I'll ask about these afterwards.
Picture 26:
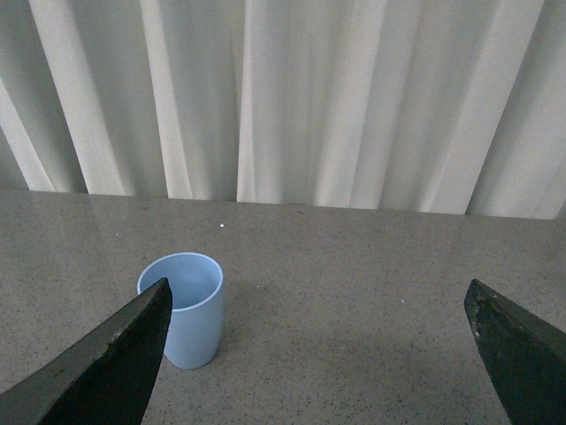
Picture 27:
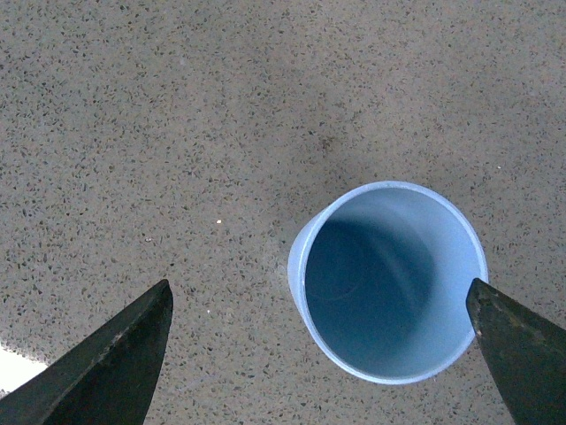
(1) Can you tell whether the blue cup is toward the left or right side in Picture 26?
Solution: left
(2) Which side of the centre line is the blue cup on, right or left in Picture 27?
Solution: right
